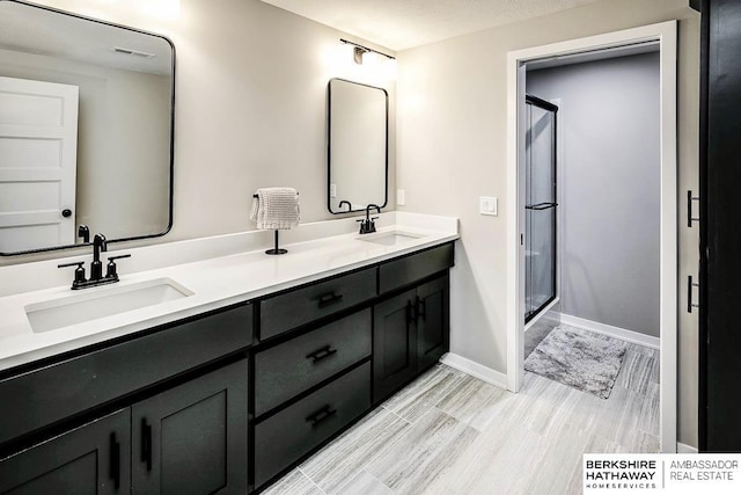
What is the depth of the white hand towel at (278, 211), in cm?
215.8
